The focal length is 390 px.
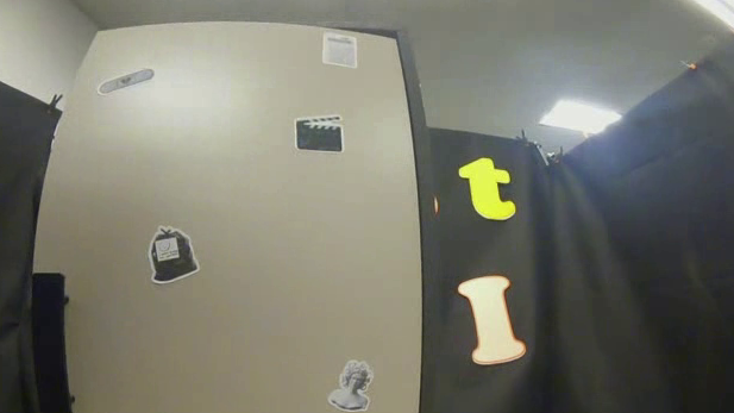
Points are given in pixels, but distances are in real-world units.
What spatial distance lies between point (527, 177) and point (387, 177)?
118.3cm

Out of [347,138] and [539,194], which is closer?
[347,138]

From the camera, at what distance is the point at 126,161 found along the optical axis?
0.334 meters

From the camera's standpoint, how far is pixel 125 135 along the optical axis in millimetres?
344

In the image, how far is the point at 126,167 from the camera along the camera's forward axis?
0.332 meters

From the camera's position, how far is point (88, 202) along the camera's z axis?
307 millimetres

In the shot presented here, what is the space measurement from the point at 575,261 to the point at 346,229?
910 millimetres

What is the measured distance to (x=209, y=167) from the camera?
1.155 feet

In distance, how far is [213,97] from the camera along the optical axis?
1.249 feet

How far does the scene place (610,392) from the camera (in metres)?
0.713

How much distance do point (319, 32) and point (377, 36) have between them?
0.242 feet

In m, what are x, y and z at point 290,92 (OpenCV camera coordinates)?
(-0.077, -0.147, 0.400)

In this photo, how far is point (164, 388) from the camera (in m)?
0.266

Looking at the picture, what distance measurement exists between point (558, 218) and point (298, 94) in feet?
3.338

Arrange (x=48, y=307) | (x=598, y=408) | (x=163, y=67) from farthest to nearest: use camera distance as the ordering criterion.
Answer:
(x=598, y=408), (x=163, y=67), (x=48, y=307)

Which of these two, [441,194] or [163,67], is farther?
[441,194]

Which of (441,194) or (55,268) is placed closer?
(55,268)

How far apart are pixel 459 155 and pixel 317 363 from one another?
5.137 ft

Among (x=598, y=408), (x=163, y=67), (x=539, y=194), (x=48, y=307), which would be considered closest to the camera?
(x=48, y=307)

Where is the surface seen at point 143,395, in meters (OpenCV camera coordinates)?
(-0.201, 0.184, 0.257)

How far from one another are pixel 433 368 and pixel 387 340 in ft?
0.182

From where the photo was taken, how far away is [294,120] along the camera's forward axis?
0.388 meters

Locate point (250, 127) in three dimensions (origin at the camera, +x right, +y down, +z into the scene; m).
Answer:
(-0.115, -0.096, 0.375)
